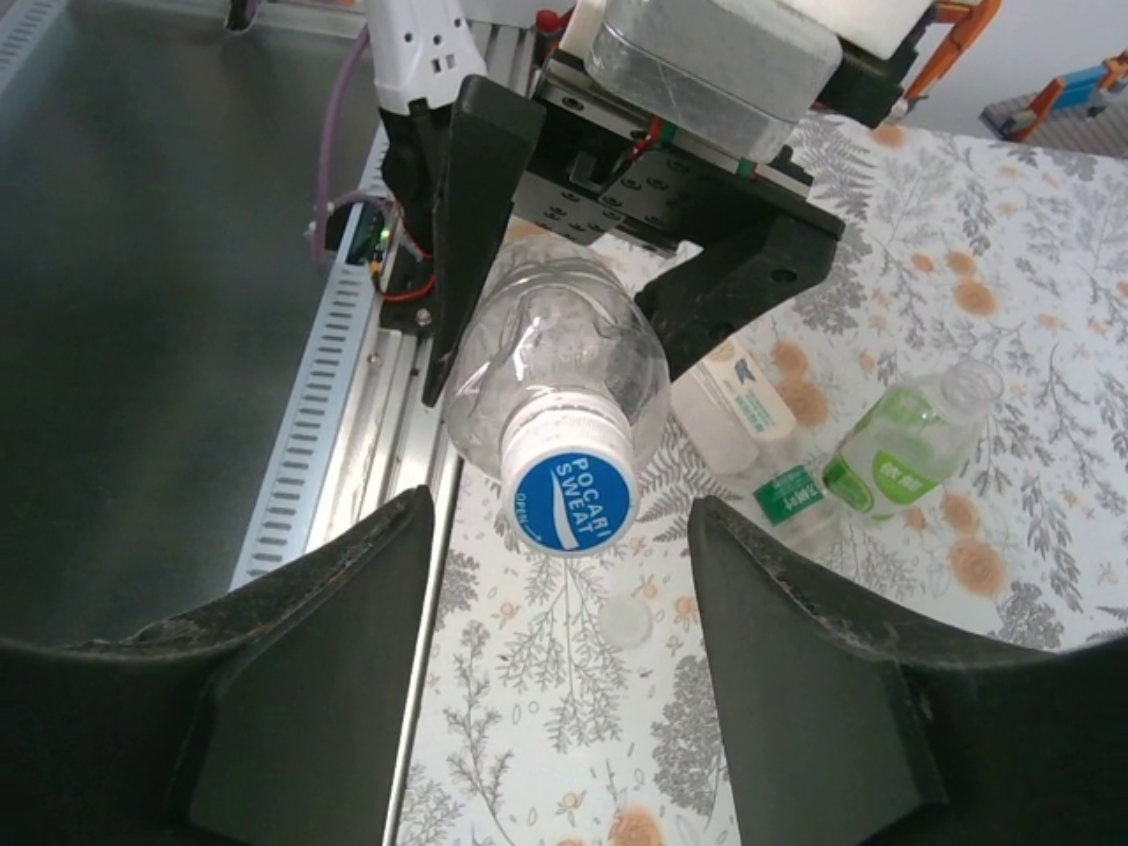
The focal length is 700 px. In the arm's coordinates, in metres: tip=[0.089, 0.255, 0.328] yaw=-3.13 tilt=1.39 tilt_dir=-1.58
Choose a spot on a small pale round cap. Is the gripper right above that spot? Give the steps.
Small pale round cap: at (623, 617)
Going straight down, the gripper lands at: (559, 509)
Offset right in the picture ≈ 0.076 m
Offset up in the picture ≈ 0.055 m (measured parallel to the ground, though from here the point appears below the landing spot)
Picture right, in the arm's axes = (cos(yaw), sin(yaw)) = (cos(-3.13), sin(-3.13)) = (-1.000, -0.012)
Picture up, in the arm's axes = (-sin(yaw), cos(yaw)) = (0.012, -1.000)
Move = offset right · picture right + offset up · picture up = 0.076 · (-1.000, -0.012) + 0.055 · (0.012, -1.000) = (-0.075, -0.056) m
Target = tip + move = (0.089, 0.255) + (-0.075, -0.056) = (0.014, 0.199) m
Distance to move = √((-0.075)² + (-0.056)²) = 0.094 m
Lined up (within 0.02 m)? 0.094 ≥ 0.02, so no
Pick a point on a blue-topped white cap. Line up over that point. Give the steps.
Blue-topped white cap: at (568, 490)
Going straight down, the gripper lands at: (559, 509)
Offset right in the picture ≈ 0.001 m
Offset up in the picture ≈ 0.001 m
Picture right, in the arm's axes = (cos(yaw), sin(yaw)) = (cos(-3.13), sin(-3.13)) = (-1.000, -0.012)
Picture up, in the arm's axes = (-sin(yaw), cos(yaw)) = (0.012, -1.000)
Move = offset right · picture right + offset up · picture up = 0.001 · (-1.000, -0.012) + 0.001 · (0.012, -1.000) = (-0.001, -0.001) m
Target = tip + move = (0.089, 0.255) + (-0.001, -0.001) = (0.088, 0.254) m
Distance to move = √((-0.001)² + (-0.001)²) = 0.001 m
Lined up before moving (within 0.02 m)? 0.001 < 0.02, so yes
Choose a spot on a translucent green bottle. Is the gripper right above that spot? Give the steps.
Translucent green bottle: at (908, 441)
Going straight down, the gripper lands at: (559, 509)
Offset right in the picture ≈ 0.231 m
Offset up in the picture ≈ 0.136 m
Picture right, in the arm's axes = (cos(yaw), sin(yaw)) = (cos(-3.13), sin(-3.13)) = (-1.000, -0.012)
Picture up, in the arm's axes = (-sin(yaw), cos(yaw)) = (0.012, -1.000)
Move = offset right · picture right + offset up · picture up = 0.231 · (-1.000, -0.012) + 0.136 · (0.012, -1.000) = (-0.229, -0.139) m
Target = tip + move = (0.089, 0.255) + (-0.229, -0.139) = (-0.140, 0.116) m
Distance to move = √((-0.229)² + (-0.139)²) = 0.268 m
Lined up (within 0.02 m)? 0.268 ≥ 0.02, so no
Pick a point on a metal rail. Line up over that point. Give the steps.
Metal rail: at (353, 388)
Going straight down, the gripper lands at: (559, 509)
Offset right in the picture ≈ -0.123 m
Offset up in the picture ≈ 0.218 m
Picture right, in the arm's axes = (cos(yaw), sin(yaw)) = (cos(-3.13), sin(-3.13)) = (-1.000, -0.012)
Picture up, in the arm's axes = (-sin(yaw), cos(yaw)) = (0.012, -1.000)
Move = offset right · picture right + offset up · picture up = -0.123 · (-1.000, -0.012) + 0.218 · (0.012, -1.000) = (0.126, -0.217) m
Target = tip + move = (0.089, 0.255) + (0.126, -0.217) = (0.215, 0.038) m
Distance to move = √(0.126² + (-0.217)²) = 0.251 m
Lined up before moving (within 0.02 m)? 0.251 ≥ 0.02, so no
